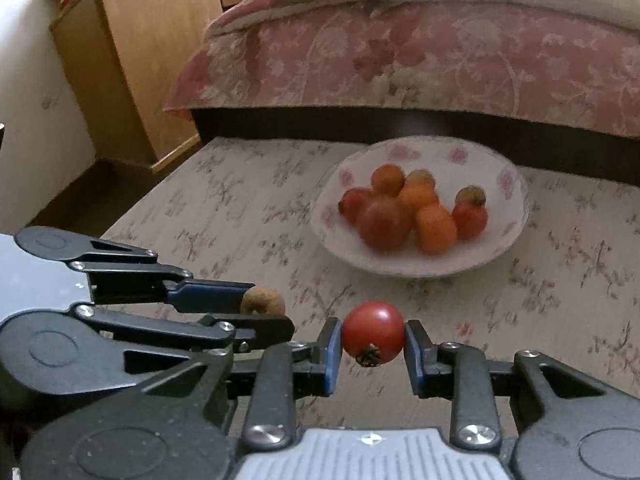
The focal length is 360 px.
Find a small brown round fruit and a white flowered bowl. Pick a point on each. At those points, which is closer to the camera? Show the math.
Small brown round fruit: pixel (384, 221), depth ~ 26.1 cm
White flowered bowl: pixel (457, 164), depth ~ 33.7 cm
Compare the depths: 26.1 < 33.7
Closer: small brown round fruit
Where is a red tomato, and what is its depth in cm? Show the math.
Pixel: (373, 328)
Edges: (372, 301), (372, 366)
Size in the image = 366 - 301 = 65 px
True size ~ 2.5 cm
Depth = focal length * true size / size in the image = 360 * 2.5 / 65 = 13.8 cm
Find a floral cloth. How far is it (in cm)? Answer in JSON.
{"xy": [583, 289], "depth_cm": 23.3}
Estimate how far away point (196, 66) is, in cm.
43.7
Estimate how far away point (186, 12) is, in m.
0.70
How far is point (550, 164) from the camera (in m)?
0.33
